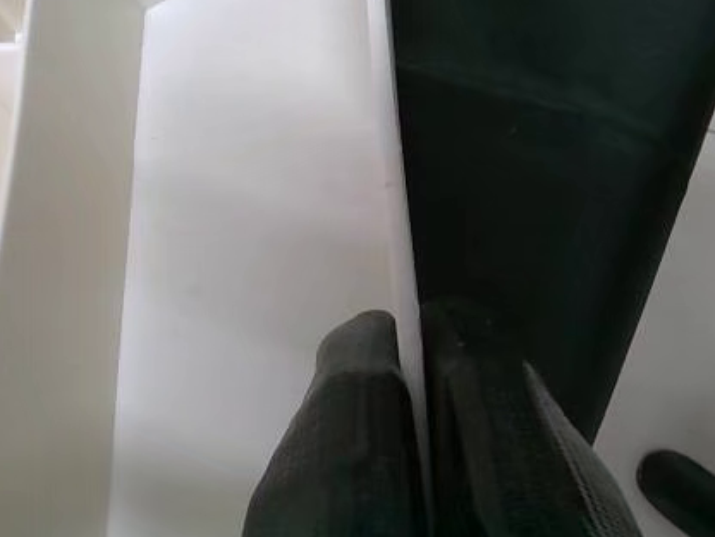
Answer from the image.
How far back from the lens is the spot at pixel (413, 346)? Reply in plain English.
Its depth is about 8.2 cm.

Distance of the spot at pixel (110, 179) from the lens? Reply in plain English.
16.2 cm from the camera.

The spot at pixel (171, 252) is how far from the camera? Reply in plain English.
15.8 cm or so.

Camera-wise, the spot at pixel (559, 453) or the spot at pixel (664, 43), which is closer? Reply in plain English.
The spot at pixel (559, 453) is closest.

